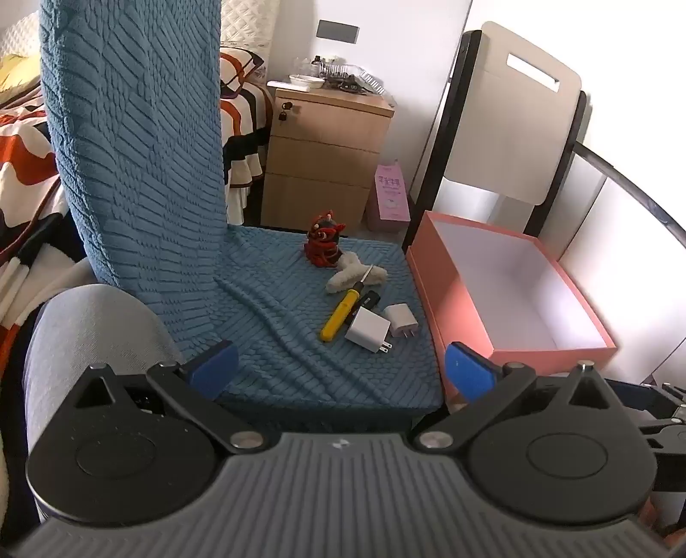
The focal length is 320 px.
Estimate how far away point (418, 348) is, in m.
0.476
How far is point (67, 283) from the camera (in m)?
0.222
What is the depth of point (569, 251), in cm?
60.2
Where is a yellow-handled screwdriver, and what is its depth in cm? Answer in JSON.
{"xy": [329, 330], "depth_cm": 45.5}
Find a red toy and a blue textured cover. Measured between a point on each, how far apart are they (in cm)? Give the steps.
Red toy: at (322, 250), depth ≈ 56.7 cm
Blue textured cover: at (132, 72), depth ≈ 20.5 cm
Gap in the image plane ≈ 21.7 cm
Depth gap = 56.7 - 20.5 = 36.2 cm
Straight-line distance = sqrt(gap in the image plane^2 + depth gap^2) = sqrt(21.7^2 + 36.2^2) = 42.2 cm
